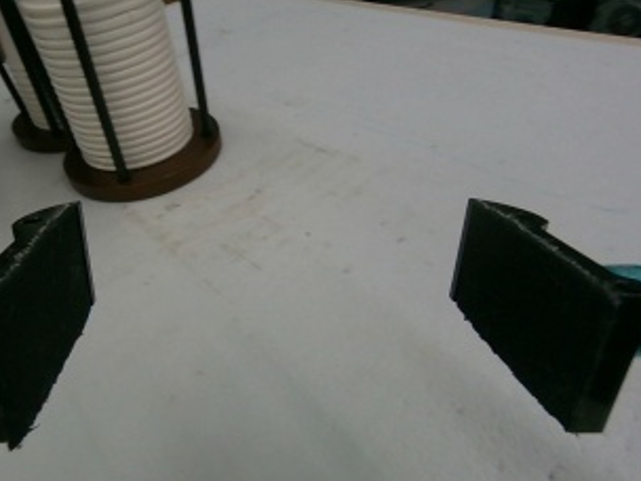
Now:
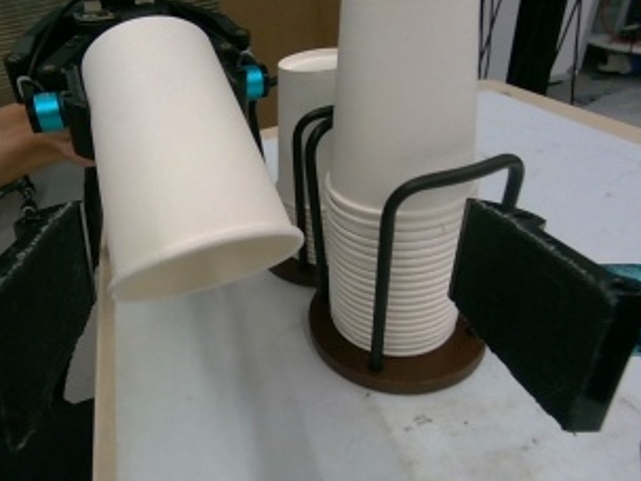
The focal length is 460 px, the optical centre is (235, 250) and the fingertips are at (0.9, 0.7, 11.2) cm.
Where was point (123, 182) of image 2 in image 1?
out of view
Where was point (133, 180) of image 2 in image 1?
out of view
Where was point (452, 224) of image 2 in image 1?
[137, 10]
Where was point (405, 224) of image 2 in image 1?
[90, 13]
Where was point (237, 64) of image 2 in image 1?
out of view
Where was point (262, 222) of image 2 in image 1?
out of view
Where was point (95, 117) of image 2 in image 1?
out of view
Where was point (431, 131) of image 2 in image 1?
out of view
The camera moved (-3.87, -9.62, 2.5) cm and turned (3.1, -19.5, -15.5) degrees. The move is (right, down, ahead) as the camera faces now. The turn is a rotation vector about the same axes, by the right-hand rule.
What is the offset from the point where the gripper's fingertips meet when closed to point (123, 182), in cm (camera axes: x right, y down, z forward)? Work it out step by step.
In image 1: out of view, so can't triangulate
Depth ≈ 14.9 cm
Right of the camera = (x - centre x) · depth / focal length = (123 - 235) · 14.9 / 460 = -3.6 cm
Down from the camera = (y - centre y) · depth / focal length = (182 - 250) · 14.9 / 460 = -2.2 cm
Offset = (right, down, depth) - fingertips = (-3.6, -2.2, 14.9) - (0.9, 0.7, 11.2) = (-4.5, -2.9, 3.7) cm
Would closing now pinch that exact spot? no
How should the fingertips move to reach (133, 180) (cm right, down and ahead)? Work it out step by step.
In image 1: out of view, so can't triangulate
Depth ≈ 14.7 cm
Right of the camera = (x - centre x) · depth / focal length = (133 - 235) · 14.7 / 460 = -3.3 cm
Down from the camera = (y - centre y) · depth / focal length = (180 - 250) · 14.7 / 460 = -2.2 cm
Offset = (right, down, depth) - fingertips = (-3.3, -2.2, 14.7) - (0.9, 0.7, 11.2) = (-4.2, -2.9, 3.5) cm
Would closing now pinch that exact spot? no
